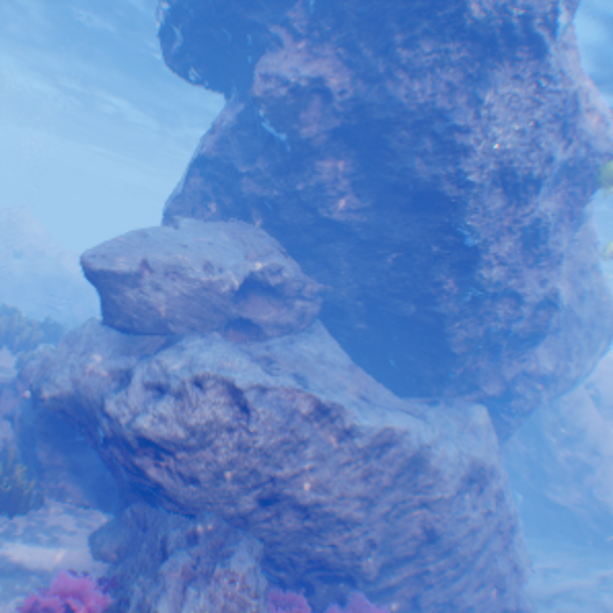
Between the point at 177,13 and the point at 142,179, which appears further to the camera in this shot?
the point at 142,179

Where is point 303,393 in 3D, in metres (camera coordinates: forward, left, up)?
(8.79, 0.10, -1.11)

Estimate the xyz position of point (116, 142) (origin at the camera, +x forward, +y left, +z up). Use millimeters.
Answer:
(44820, 13712, 11743)

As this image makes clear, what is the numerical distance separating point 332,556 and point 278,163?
6.27 metres

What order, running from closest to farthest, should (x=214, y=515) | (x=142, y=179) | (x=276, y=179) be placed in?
(x=214, y=515), (x=276, y=179), (x=142, y=179)

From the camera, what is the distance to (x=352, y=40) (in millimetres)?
10558

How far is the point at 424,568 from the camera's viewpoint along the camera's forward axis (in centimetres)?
1044

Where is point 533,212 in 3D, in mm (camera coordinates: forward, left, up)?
(11074, -3509, 1537)

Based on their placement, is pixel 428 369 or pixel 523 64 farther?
pixel 428 369

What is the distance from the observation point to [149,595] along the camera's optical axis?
7196 mm

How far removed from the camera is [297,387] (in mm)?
8916

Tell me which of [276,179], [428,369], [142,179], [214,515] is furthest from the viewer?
[142,179]

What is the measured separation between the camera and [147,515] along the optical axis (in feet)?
29.3

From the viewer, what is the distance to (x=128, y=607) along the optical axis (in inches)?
282

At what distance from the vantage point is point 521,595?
1332 cm

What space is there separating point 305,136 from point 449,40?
2.60 m

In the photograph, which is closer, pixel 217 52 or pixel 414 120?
pixel 414 120

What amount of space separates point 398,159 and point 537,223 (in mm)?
2528

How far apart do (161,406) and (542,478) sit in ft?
43.8

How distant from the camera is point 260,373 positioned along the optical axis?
8.88 m

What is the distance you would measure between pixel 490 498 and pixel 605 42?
37.2 feet

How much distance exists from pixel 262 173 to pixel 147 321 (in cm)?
351

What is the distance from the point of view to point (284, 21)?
10.9 metres
